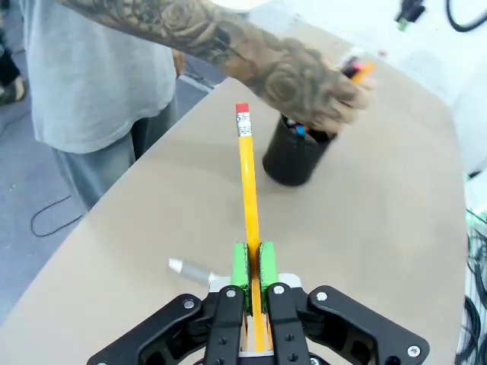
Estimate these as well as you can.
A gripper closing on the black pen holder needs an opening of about three inches.
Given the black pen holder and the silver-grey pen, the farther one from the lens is the black pen holder.
